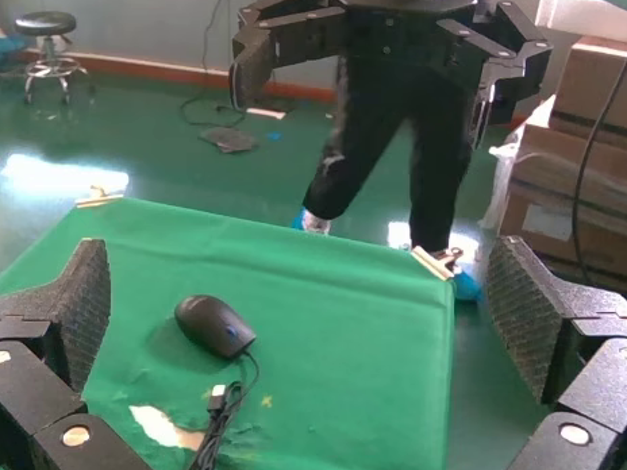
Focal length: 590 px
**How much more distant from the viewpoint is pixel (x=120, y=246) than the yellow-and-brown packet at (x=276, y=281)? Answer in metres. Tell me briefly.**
I can't find the yellow-and-brown packet in this picture.

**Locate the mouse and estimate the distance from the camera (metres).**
(x=214, y=323), 0.702 m

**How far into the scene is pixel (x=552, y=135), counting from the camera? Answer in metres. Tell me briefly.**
Looks like 1.778 m.

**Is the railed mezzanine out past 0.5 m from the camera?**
This image doesn't seem to have a railed mezzanine in it.

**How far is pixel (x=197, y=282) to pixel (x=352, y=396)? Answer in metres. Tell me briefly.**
It comes to 0.268 m.

